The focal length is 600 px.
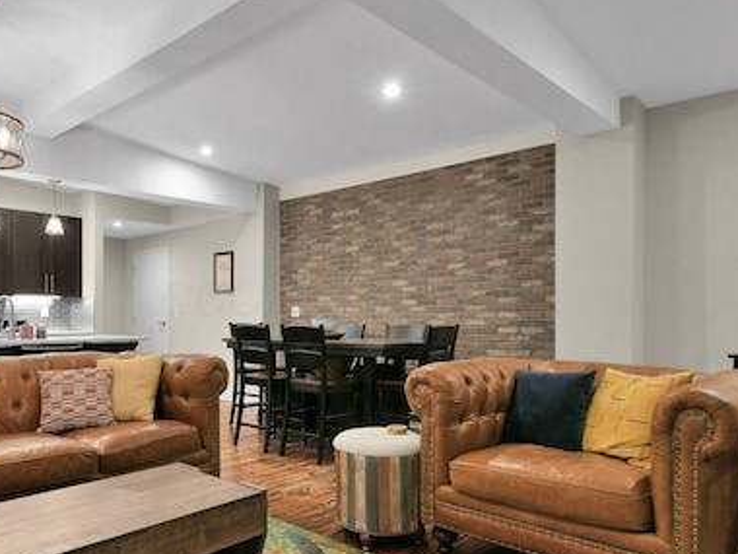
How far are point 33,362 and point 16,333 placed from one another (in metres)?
3.18

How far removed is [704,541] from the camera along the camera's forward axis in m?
2.19

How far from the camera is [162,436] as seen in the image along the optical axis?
3.05m

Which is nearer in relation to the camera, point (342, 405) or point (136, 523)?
point (136, 523)

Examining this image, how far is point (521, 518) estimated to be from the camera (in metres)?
2.50

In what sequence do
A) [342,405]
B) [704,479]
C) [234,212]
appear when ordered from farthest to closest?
1. [234,212]
2. [342,405]
3. [704,479]

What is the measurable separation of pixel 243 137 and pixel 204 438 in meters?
3.37

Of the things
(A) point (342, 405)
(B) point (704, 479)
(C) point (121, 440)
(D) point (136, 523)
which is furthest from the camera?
(A) point (342, 405)

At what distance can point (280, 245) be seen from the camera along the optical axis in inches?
288

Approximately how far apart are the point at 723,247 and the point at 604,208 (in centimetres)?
79

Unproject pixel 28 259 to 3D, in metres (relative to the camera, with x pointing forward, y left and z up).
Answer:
(6.46, 3.94, 0.20)

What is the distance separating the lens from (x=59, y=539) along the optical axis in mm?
1676

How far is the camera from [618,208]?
455 cm

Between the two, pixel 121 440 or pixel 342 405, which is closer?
pixel 121 440

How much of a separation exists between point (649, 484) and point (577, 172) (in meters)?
2.92

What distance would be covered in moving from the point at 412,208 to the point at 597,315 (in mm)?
2199

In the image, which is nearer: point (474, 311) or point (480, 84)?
point (480, 84)

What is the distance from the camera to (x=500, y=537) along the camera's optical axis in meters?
2.55

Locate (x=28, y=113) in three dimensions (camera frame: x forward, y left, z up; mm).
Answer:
(4912, 2976, 1427)

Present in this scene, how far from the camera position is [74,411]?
9.94 ft

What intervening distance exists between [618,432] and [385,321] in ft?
12.2

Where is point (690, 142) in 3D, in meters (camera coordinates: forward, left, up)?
(4.65, -2.23, 0.94)

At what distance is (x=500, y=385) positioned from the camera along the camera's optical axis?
3.03 meters
